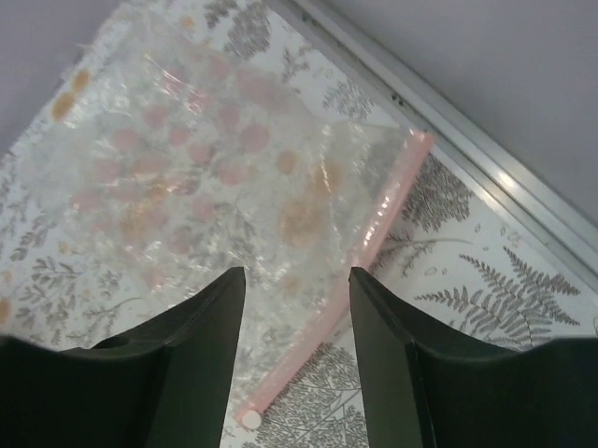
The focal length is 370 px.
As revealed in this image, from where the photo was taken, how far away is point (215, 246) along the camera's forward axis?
33.1 centimetres

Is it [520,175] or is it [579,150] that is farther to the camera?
[520,175]

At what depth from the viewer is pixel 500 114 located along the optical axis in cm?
23.2

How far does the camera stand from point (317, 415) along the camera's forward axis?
10.79 inches

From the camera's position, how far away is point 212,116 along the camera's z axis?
0.356 m

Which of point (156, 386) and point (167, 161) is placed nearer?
point (156, 386)

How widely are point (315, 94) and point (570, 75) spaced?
0.614 feet

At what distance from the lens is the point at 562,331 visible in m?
0.225

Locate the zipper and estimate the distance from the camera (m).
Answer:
(369, 237), 0.276 m

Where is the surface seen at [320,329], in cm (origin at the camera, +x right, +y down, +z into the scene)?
(1.6, 7.9, 28.3)

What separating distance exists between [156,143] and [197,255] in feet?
0.433

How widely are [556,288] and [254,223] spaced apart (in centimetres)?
22.5

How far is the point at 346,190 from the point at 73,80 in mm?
386

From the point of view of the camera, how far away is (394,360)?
81mm

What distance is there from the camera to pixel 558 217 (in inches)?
9.20

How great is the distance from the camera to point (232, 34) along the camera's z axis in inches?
14.31

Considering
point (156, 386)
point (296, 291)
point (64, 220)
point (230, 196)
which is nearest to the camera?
point (156, 386)

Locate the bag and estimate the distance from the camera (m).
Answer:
(206,160), 0.351 m

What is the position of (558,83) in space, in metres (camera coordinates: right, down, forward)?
(0.133, -0.074, 0.186)
